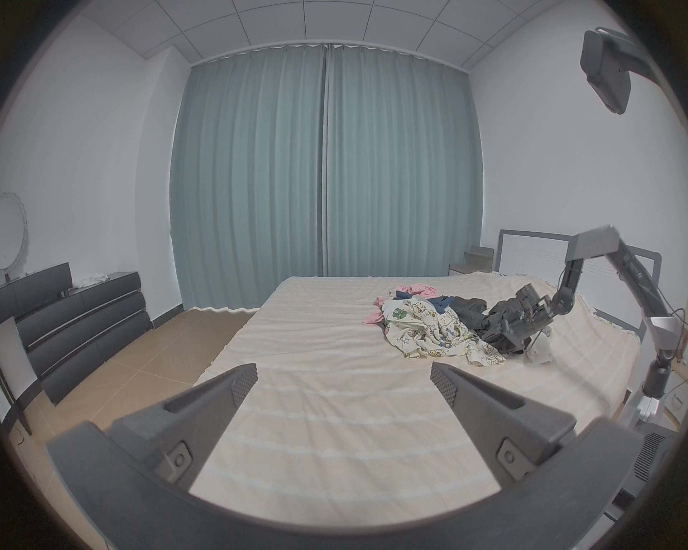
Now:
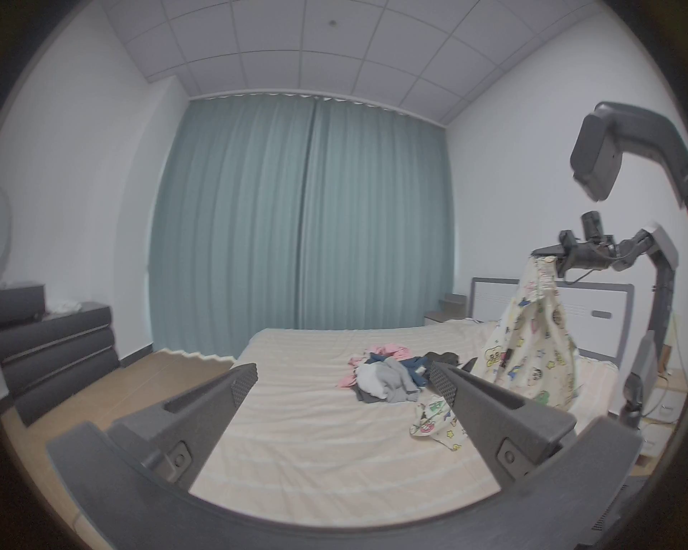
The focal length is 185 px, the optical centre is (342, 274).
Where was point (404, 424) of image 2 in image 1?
[431, 357]
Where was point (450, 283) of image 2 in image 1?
[476, 235]
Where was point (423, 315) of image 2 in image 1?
[448, 266]
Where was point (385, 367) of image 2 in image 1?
[411, 304]
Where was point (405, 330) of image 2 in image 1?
[429, 278]
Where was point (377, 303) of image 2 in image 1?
[402, 253]
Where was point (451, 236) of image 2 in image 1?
[478, 186]
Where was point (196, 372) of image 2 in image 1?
[226, 325]
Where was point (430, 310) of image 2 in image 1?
[455, 263]
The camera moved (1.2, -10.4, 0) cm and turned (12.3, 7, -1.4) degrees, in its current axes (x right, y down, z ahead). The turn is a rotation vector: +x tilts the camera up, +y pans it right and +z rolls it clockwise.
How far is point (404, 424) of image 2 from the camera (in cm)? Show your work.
Match in image 1: (431, 357)
Lens distortion: too large to triangulate
Depth ≈ 45.8 cm
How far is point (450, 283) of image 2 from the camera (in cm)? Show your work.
Match in image 1: (476, 235)
Lens distortion: too large to triangulate
Depth ≈ 195.0 cm
